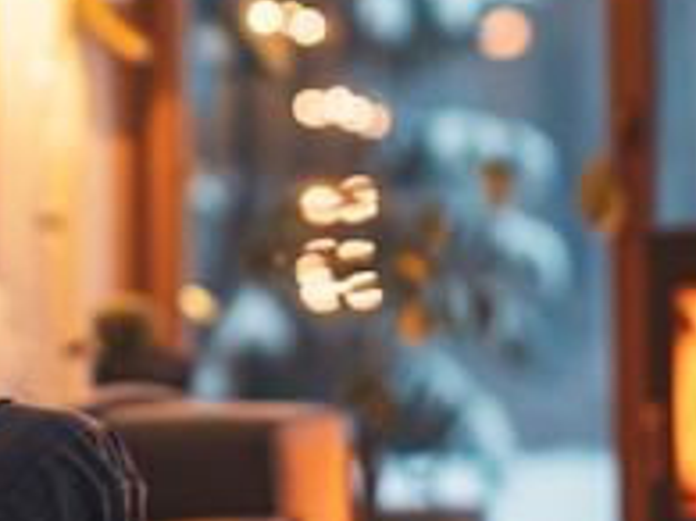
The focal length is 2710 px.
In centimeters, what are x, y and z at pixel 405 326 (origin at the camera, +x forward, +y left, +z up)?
(624, -13, -15)

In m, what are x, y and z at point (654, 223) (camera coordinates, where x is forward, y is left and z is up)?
(6.33, -0.70, 0.09)

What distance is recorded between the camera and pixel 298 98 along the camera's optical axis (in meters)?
6.77

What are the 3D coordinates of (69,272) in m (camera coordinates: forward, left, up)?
(5.99, 0.62, -0.03)

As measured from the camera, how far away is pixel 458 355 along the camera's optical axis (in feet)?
21.6

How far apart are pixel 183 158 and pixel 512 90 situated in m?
0.82

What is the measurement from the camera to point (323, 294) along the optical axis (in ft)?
21.6

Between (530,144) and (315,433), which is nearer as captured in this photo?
(315,433)

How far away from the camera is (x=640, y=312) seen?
249 inches

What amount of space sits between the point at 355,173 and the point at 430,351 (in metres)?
0.49

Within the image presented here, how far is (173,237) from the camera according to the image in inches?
264

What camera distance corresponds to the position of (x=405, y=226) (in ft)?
21.6

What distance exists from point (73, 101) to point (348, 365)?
1000mm

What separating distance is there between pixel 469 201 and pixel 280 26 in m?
0.64

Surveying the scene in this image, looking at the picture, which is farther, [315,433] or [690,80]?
[690,80]

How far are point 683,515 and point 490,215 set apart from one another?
1289 millimetres

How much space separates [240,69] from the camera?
682cm

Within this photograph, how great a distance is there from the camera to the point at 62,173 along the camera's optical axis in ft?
19.6

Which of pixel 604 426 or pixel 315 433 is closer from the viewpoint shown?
pixel 315 433

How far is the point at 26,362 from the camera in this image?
457cm

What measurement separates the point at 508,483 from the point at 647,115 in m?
0.95
